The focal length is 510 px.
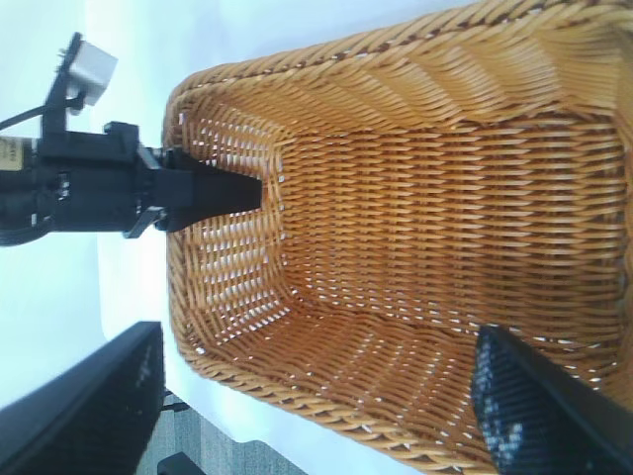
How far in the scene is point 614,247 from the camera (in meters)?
0.235

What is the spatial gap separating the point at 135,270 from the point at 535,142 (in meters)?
0.488

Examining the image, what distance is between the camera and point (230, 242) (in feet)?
1.178

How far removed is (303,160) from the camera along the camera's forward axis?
37.6 cm

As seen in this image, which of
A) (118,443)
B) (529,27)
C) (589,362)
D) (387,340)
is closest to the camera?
(118,443)

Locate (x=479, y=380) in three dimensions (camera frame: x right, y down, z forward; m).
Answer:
(0.037, 0.036, 0.119)

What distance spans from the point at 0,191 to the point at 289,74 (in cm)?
15.4

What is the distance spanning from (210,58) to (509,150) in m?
0.304

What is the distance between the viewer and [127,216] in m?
0.286

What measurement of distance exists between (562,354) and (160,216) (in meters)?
0.230

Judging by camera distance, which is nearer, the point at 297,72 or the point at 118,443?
the point at 118,443

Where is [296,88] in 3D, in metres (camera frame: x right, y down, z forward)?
(-0.013, -0.075, 0.277)

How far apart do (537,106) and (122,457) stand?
0.230 meters

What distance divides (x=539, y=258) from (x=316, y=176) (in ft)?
0.547

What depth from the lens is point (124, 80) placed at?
585 millimetres

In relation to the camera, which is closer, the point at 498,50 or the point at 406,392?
the point at 498,50

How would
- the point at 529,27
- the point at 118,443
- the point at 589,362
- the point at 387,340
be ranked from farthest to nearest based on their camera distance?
the point at 387,340, the point at 589,362, the point at 529,27, the point at 118,443

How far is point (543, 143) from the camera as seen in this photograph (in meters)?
0.254

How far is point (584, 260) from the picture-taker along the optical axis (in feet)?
0.802

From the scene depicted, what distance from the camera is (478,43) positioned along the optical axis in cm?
19.3

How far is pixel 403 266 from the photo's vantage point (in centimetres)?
31.8

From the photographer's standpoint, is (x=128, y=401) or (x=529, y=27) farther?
(x=529, y=27)

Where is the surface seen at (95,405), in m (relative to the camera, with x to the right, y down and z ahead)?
(-0.038, 0.031, 0.088)
